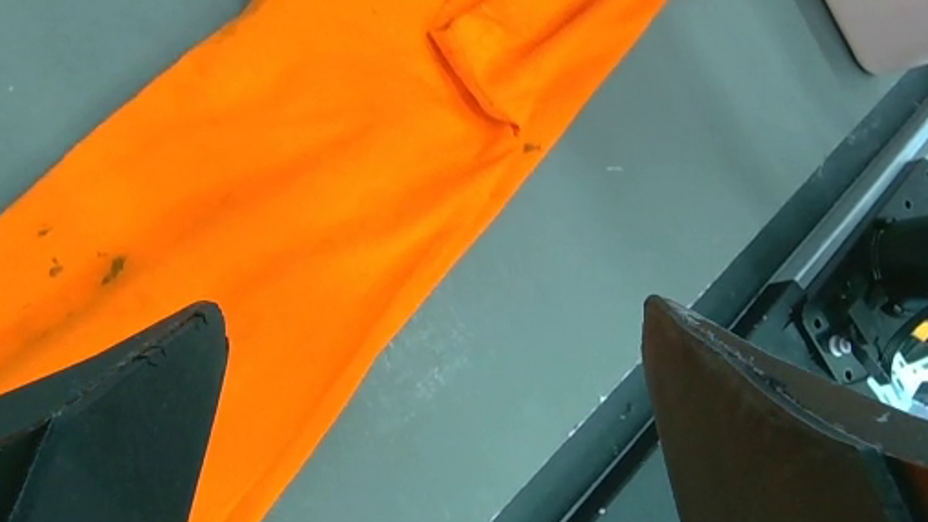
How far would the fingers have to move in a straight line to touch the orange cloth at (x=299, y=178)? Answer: That's about 0.168 metres.
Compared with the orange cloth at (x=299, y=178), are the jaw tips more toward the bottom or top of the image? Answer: The jaw tips are closer to the bottom edge than the orange cloth at (x=299, y=178).
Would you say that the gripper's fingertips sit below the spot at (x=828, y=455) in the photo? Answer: No.
